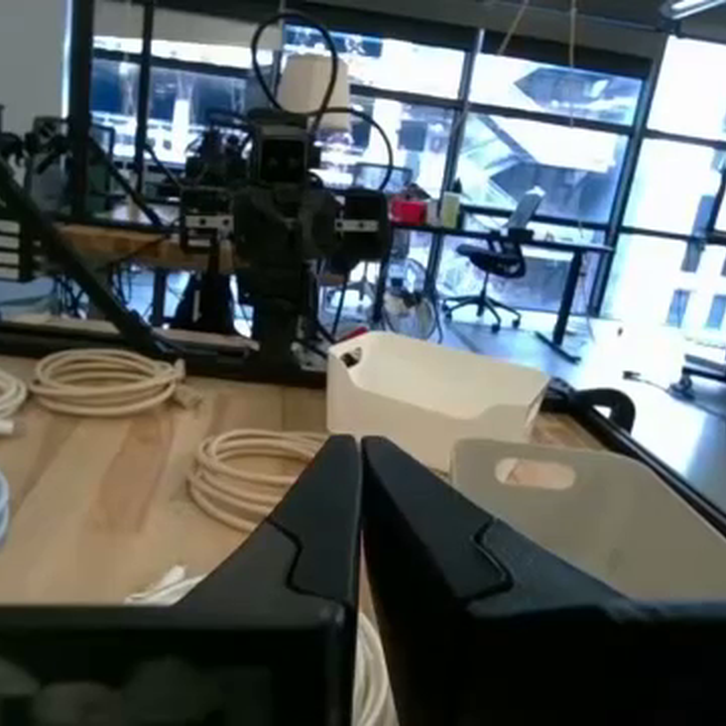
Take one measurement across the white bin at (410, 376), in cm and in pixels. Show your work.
Real size ≈ 18.4 cm
Opposite edges: (327, 379), (529, 430)
Apparent size = √((529 − 327)² + (430 − 379)²) = 208 px
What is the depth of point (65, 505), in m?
0.463
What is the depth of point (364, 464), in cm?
9.8
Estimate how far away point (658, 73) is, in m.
4.067
